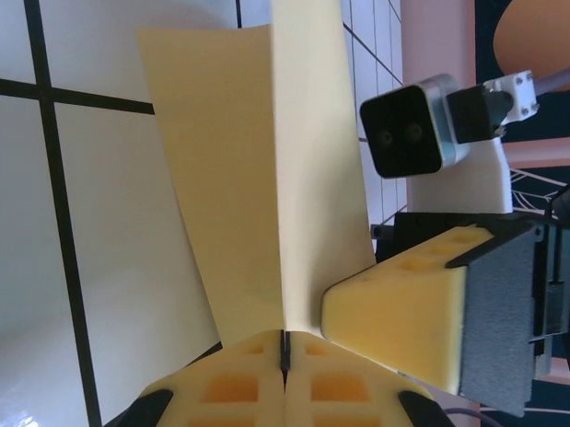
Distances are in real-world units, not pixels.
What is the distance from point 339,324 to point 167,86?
103 mm

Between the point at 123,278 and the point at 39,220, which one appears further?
the point at 123,278

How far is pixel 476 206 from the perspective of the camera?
164 mm

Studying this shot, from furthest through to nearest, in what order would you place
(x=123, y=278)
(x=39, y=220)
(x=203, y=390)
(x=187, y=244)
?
1. (x=187, y=244)
2. (x=123, y=278)
3. (x=39, y=220)
4. (x=203, y=390)

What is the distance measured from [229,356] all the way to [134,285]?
0.058 metres

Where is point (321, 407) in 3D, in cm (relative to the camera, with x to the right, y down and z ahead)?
(0.6, 3.2, 6.0)

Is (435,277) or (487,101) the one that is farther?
(487,101)

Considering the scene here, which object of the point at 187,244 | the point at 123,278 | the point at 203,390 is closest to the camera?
the point at 203,390

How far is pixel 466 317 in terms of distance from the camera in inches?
3.74

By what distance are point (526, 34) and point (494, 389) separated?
0.648 meters

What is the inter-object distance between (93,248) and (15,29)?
0.060 metres

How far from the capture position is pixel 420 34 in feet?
2.020

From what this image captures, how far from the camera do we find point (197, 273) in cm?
14.8

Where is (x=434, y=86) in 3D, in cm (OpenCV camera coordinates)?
(6.3, -5.3, 15.4)

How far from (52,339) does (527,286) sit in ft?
0.446

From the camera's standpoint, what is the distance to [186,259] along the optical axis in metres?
0.143

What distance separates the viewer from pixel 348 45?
1.110 feet

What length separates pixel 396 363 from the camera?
10.2 cm

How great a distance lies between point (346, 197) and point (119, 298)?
8.3cm

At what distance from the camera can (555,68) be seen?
55.7 centimetres

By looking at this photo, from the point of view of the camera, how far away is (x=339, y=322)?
11.1cm

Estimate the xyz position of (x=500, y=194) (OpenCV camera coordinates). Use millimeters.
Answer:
(93, -8, 157)

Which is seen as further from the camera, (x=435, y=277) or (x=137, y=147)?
(x=137, y=147)
